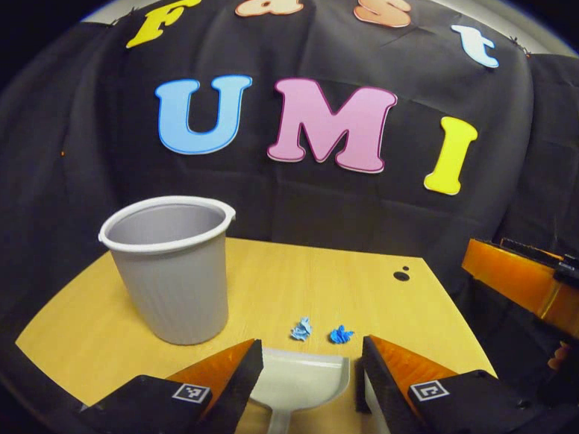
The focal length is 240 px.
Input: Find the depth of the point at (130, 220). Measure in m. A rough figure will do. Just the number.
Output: 0.33
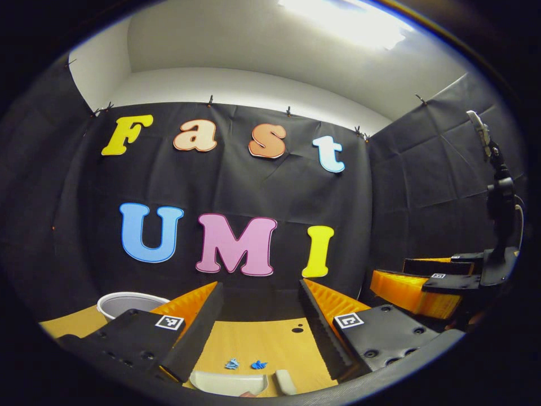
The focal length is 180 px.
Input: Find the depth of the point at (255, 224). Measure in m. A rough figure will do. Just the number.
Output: 0.76
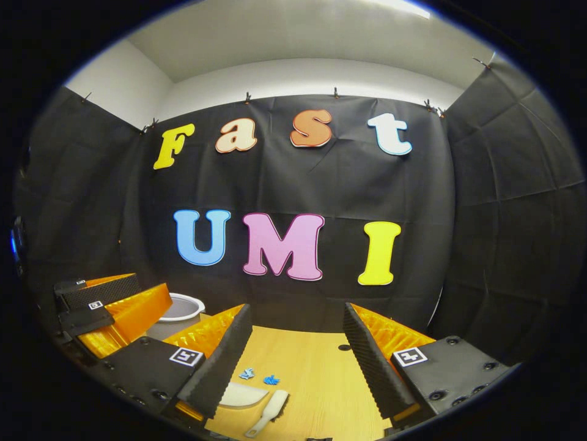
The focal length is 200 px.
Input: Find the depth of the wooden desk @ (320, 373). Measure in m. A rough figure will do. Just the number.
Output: 0.44
